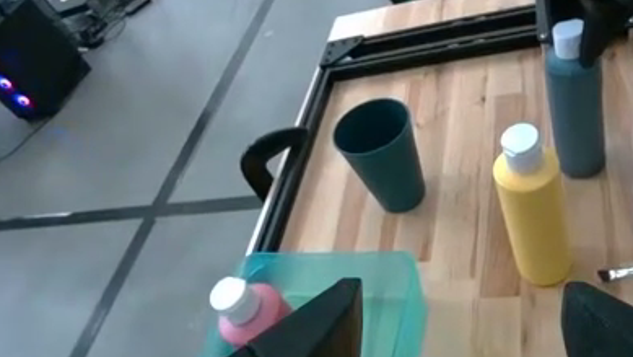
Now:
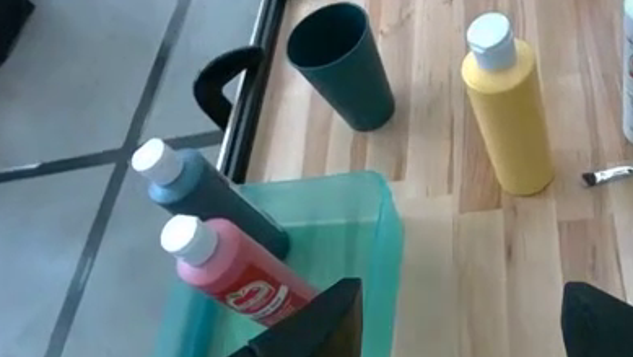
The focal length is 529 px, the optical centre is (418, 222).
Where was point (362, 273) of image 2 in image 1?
[383, 345]
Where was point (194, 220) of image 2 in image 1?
[242, 283]
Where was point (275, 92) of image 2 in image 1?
[315, 170]
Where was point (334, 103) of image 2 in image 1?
[370, 186]
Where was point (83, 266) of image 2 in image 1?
[97, 317]
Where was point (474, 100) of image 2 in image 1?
[502, 195]
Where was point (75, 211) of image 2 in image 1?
[97, 261]
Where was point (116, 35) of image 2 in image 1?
[161, 100]
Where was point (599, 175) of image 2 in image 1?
[613, 272]
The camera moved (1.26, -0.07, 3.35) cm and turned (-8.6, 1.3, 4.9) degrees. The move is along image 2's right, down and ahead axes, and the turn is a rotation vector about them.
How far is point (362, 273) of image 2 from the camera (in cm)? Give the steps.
Same point in image 1: (383, 345)
Lens distortion: small
Corrected for the turn = (383, 345) rotated by (8.6, -1.3, -4.9) degrees = (379, 267)
Shift in x = 379 - 362 = 17 px
Pixels from centre = 379 - 418 = -39 px
Depth = (focal length · move right - pixels from centre · move ahead) / shift = (529 · 1.26 - (-39) · 3.35) / 17 = (666.54 - (-130.65)) / 17 = 797.19 / 17 = 46.9 cm
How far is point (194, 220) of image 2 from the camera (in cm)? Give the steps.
Same point in image 1: (242, 283)
Lens distortion: small
Corrected for the turn = (242, 283) rotated by (8.6, -1.3, -4.9) degrees = (233, 219)
Shift in x = 233 - 194 = 39 px
Pixels from centre = 233 - 418 = -185 px
Depth = (focal length · move right - pixels from centre · move ahead) / shift = (529 · 1.26 - (-185) · 3.35) / 39 = (666.54 - (-619.75)) / 39 = 1286.29 / 39 = 33.0 cm
